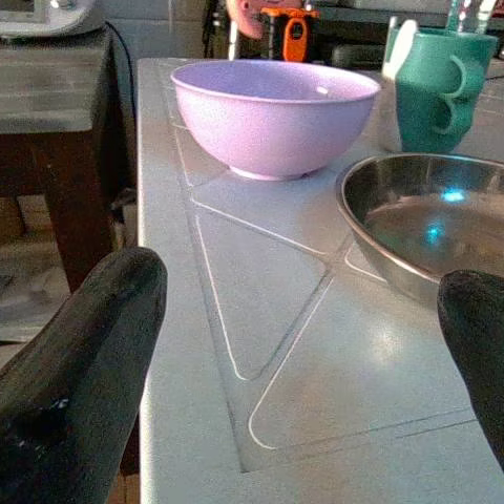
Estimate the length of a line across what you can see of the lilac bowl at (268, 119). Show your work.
Real span ≈ 11.7 cm
Endpoints: (184, 119), (365, 119)
Span in pixels = 365 - 184 = 181 px
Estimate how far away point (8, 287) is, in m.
0.840
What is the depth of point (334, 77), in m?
0.332
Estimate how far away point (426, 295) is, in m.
0.175
